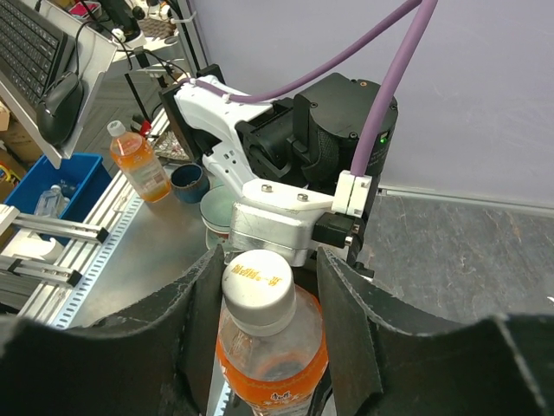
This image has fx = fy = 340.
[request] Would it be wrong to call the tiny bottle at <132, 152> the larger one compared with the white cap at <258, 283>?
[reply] no
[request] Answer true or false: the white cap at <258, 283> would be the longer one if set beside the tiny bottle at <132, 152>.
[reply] false
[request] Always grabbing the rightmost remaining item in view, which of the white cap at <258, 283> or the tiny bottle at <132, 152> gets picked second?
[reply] the tiny bottle
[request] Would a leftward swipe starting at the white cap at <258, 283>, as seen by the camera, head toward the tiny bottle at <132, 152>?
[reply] yes
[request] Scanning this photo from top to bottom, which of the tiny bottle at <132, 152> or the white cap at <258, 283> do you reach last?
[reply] the white cap
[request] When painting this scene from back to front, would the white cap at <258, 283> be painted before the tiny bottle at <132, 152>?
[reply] no
